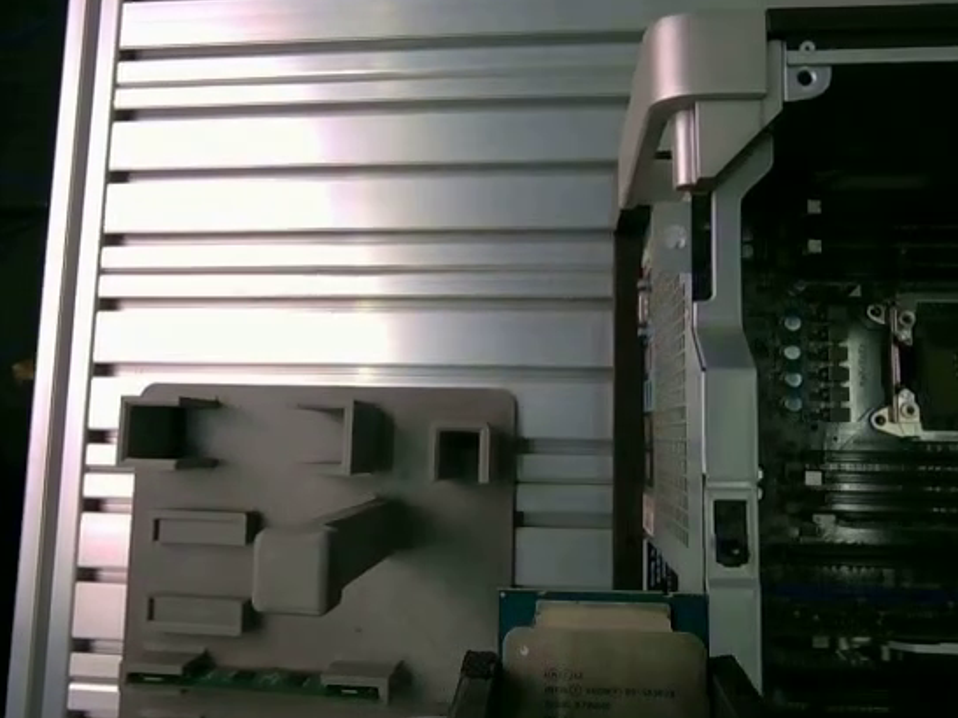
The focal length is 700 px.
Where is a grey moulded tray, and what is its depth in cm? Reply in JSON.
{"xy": [321, 540], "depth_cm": 24.2}
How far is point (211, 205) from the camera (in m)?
0.42
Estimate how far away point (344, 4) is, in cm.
42.1
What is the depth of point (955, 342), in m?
0.34
